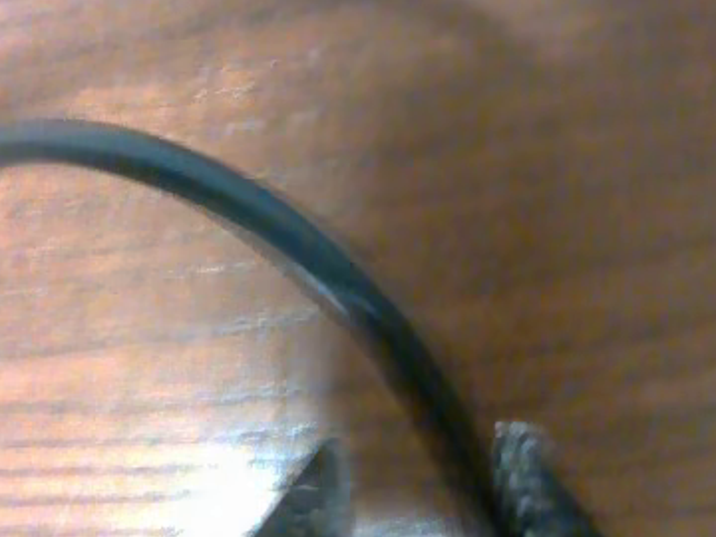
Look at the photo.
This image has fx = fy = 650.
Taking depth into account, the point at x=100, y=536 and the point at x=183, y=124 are 2.8 inches apart.
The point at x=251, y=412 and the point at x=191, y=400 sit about 0.4 inches from each other.
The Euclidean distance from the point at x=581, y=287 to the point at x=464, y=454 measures 1.3 inches.
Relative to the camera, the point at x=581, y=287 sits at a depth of 3.8 inches.
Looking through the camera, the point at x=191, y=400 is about 4.3 inches away.
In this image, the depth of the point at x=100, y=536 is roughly 4.5 inches.
